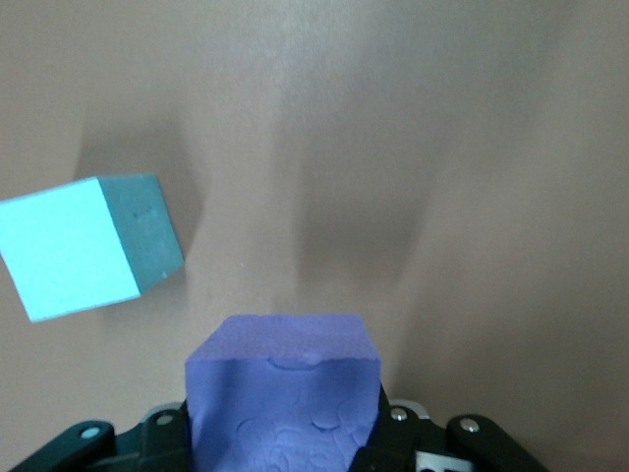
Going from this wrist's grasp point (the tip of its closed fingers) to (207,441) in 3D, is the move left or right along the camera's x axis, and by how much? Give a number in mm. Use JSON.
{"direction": "left", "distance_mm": 20}

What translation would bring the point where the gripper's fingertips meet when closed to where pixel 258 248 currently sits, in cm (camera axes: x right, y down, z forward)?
(-2.5, -5.3, 7.5)

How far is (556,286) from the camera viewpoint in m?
0.24

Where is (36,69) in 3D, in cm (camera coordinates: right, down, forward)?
(-16.4, -9.8, 22.0)

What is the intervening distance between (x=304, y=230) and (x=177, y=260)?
0.08 metres

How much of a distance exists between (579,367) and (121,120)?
32.9 cm

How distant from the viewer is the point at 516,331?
244mm

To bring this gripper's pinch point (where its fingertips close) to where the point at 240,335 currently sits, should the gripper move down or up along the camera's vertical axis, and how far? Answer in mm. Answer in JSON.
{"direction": "up", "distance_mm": 27}

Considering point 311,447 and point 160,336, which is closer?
point 311,447

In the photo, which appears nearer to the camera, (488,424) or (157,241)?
(488,424)

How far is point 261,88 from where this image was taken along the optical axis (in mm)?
219

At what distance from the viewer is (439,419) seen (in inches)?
10.19

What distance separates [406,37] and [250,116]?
0.10 m

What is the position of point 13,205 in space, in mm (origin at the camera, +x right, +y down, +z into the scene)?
(-142, -15, 176)

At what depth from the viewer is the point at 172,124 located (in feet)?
0.74

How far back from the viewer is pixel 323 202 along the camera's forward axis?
0.758ft

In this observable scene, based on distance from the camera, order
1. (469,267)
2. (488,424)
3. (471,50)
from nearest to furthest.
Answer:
(488,424)
(471,50)
(469,267)

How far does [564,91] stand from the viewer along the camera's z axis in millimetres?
213

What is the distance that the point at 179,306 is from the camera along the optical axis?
24.8 cm

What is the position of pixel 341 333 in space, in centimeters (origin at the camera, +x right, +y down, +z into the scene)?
(0.8, 3.3, 13.1)

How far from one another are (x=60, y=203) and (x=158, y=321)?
0.343ft

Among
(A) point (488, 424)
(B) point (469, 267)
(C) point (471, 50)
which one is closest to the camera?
(A) point (488, 424)

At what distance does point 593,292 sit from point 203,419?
24.4 cm

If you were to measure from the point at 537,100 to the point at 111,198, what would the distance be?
23.4 centimetres

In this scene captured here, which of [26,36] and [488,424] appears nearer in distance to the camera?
[488,424]

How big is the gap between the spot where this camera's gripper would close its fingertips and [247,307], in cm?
9.1

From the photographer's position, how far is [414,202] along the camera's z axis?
229mm
